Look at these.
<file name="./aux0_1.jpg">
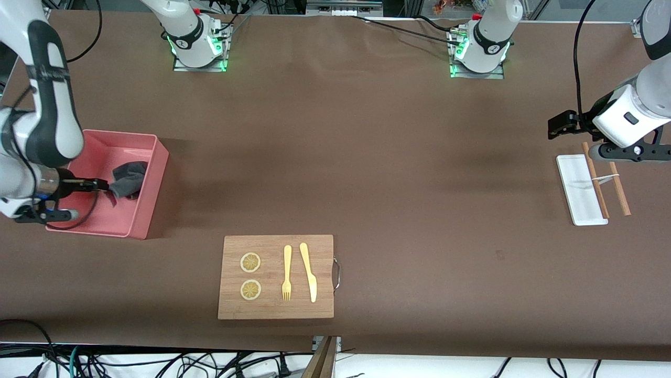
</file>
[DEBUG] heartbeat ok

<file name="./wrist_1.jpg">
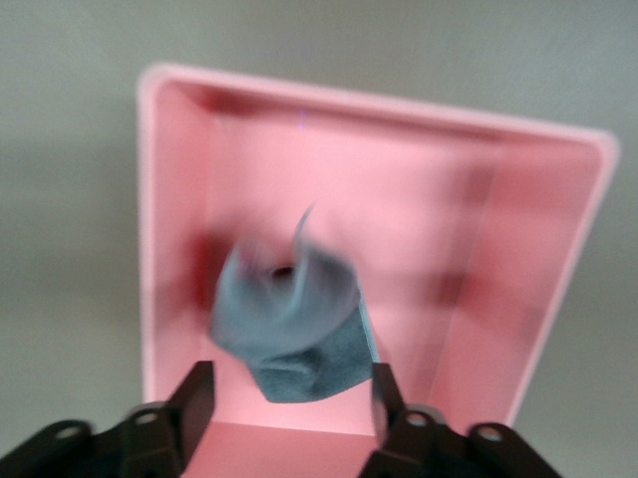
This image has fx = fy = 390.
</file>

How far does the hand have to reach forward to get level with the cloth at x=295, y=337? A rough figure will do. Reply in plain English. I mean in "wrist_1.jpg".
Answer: About 4 in.
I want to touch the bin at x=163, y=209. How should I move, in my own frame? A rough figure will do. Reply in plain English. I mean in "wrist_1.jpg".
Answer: Looks like 3 in left, 3 in up and 3 in forward.
